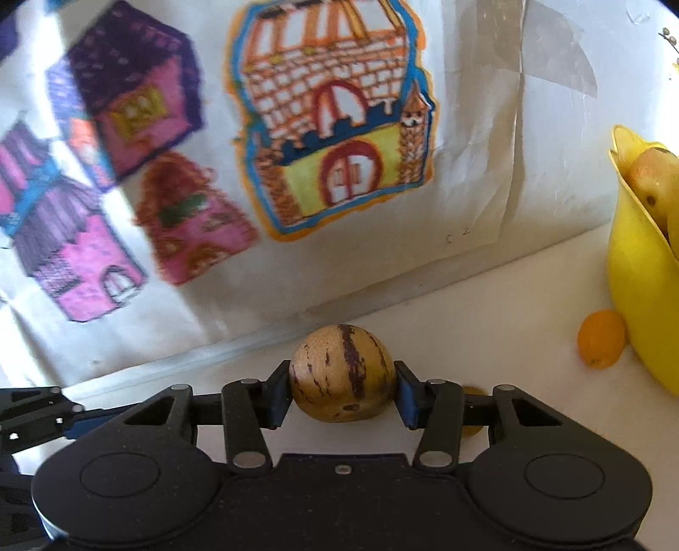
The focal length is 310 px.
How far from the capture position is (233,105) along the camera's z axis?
0.311 ft

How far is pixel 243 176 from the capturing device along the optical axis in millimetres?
115

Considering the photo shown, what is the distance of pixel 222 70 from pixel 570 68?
0.588ft

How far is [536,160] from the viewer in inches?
6.01

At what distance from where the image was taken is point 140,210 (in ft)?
0.352

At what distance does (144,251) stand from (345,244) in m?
0.095

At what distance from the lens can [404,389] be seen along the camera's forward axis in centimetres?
10.6

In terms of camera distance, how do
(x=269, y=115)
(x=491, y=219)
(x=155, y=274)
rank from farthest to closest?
1. (x=491, y=219)
2. (x=155, y=274)
3. (x=269, y=115)

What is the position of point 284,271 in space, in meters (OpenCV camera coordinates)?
(-0.028, -0.010, 0.152)

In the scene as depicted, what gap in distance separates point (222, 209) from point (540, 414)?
0.439 feet

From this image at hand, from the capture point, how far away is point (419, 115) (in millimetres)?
115

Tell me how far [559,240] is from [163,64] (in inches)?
10.74

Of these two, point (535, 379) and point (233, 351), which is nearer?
point (535, 379)

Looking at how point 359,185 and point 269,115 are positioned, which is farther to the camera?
point 359,185

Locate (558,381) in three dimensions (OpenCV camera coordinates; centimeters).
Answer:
(12.7, 5.2, 14.9)

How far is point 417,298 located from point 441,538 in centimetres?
17.5

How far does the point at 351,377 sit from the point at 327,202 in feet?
0.240

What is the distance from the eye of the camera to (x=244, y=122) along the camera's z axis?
3.95 inches

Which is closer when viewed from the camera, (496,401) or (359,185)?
(496,401)

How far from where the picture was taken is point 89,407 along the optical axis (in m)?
0.183

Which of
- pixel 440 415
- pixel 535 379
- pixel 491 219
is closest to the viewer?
pixel 440 415

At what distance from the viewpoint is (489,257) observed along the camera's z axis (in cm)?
20.0

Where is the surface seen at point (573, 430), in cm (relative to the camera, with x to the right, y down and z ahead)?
(5.7, 3.4, 5.8)
